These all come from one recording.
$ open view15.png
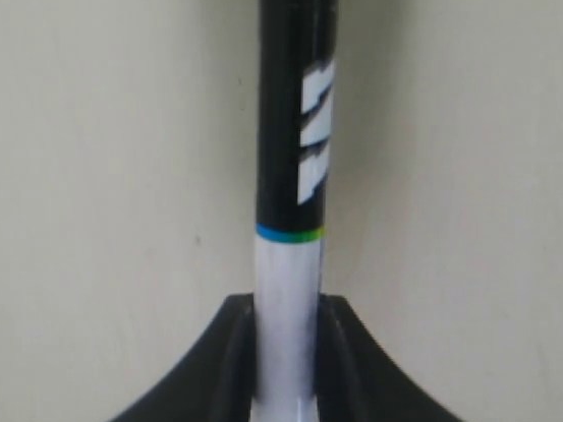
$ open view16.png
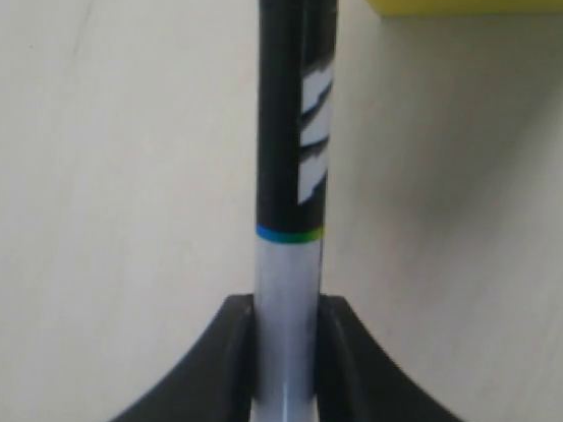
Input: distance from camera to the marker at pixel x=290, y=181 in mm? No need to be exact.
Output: Roughly 86 millimeters from the viewpoint.
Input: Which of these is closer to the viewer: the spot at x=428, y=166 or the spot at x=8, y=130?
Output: The spot at x=428, y=166 sits closer.
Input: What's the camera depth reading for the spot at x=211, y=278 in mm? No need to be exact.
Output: Estimated at 174 millimeters.
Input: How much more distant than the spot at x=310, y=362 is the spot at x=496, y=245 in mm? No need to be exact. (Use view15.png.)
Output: That's about 41 millimeters.
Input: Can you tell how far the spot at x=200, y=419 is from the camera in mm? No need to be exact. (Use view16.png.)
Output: The depth is 69 millimeters.
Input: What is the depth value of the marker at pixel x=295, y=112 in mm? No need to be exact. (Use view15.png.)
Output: The camera is 87 millimeters from the marker at pixel x=295, y=112.
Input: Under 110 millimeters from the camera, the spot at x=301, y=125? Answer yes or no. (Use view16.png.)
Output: yes
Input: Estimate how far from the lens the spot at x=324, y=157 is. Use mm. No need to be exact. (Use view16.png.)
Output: 87 millimeters or so.
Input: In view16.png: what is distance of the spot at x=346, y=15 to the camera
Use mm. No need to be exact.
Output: I'd say 154 millimeters.
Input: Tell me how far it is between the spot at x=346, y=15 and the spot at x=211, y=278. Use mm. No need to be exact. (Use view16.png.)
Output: Roughly 97 millimeters.
